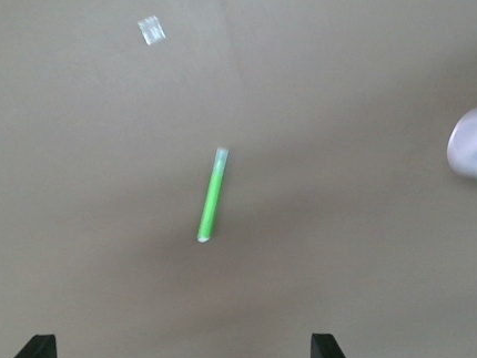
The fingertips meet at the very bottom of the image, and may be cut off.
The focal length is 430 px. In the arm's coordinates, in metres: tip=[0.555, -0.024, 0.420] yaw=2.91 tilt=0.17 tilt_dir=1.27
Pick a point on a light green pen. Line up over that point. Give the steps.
Light green pen: at (222, 154)
Spot straight below the gripper: (207, 145)
Offset right in the picture ≈ 0.020 m
Offset up in the picture ≈ -0.011 m
Picture right, in the arm's axes = (cos(yaw), sin(yaw)) = (cos(2.91), sin(2.91)) = (-0.973, 0.230)
Picture up, in the arm's axes = (-sin(yaw), cos(yaw)) = (-0.230, -0.973)
Move = offset right * picture right + offset up * picture up = 0.020 * (-0.973, 0.230) + (-0.011) * (-0.230, -0.973) = (-0.017, 0.015) m
New position = tip + move = (0.555, -0.024) + (-0.017, 0.015) = (0.538, -0.009) m
Length of the move = sqrt((-0.017)^2 + 0.015^2) = 0.023 m
Lined up before moving (within 0.02 m)? 0.023 >= 0.02, so no
